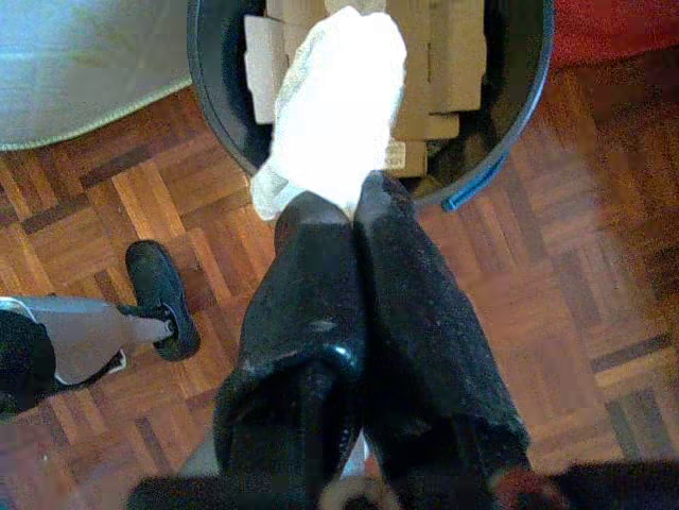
Input: How far does the camera sit from the black bin located at column 212, row 80? [mm] Leave out the unit.
Output: 383
Input: From the camera's viewpoint, is the spot at column 626, row 236 closer in than the spot at column 479, row 77? (yes/no)
Output: No.
Input: what is distance of the crumpled white tissue located at column 334, row 101 to the camera
[mm] Leave out the unit.
Output: 93
